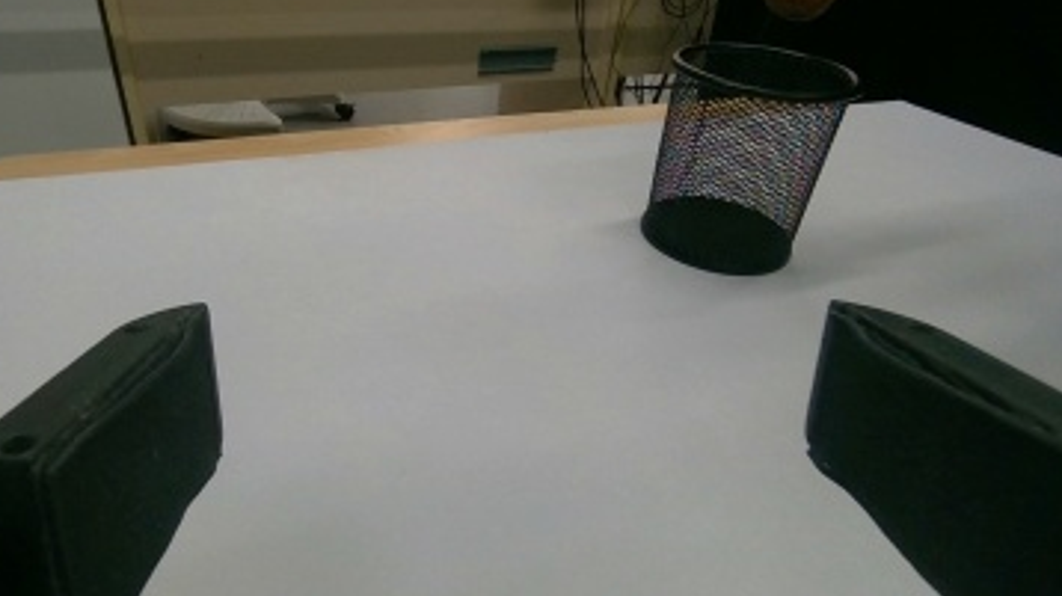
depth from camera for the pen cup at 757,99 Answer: 289 mm
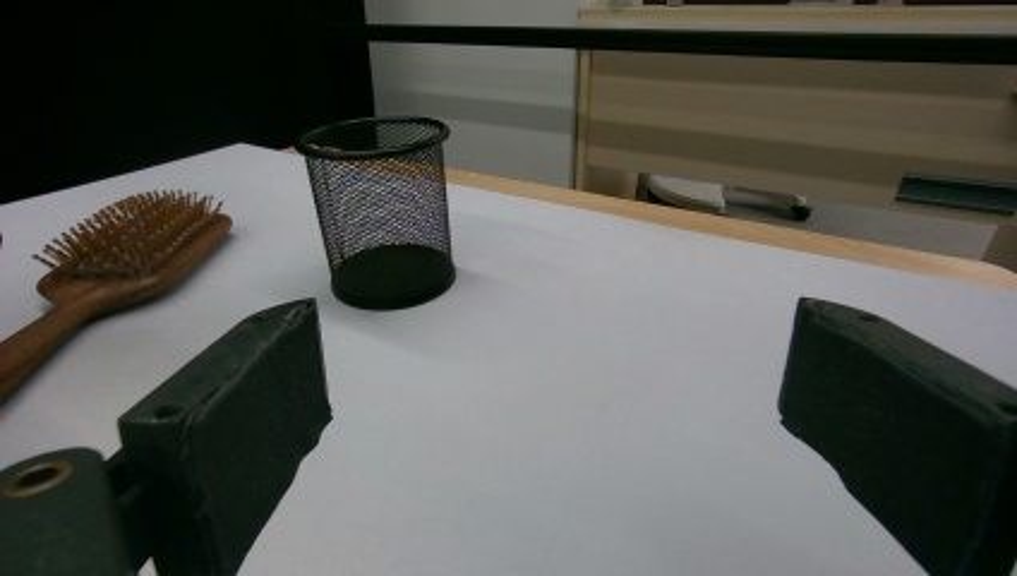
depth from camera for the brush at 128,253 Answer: 340 mm
